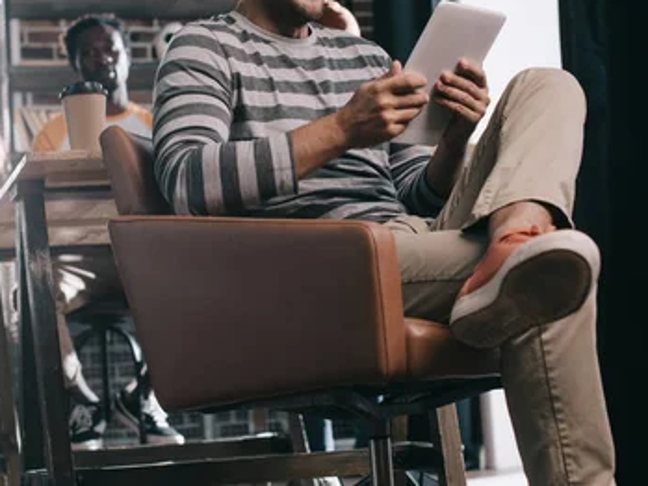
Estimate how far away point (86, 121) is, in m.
3.396
